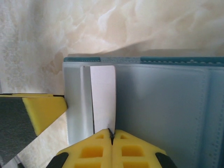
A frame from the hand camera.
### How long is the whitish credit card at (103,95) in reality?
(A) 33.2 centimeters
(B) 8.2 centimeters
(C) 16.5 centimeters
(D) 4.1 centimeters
D

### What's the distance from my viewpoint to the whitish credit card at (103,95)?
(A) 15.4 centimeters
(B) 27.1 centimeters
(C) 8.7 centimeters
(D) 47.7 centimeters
C

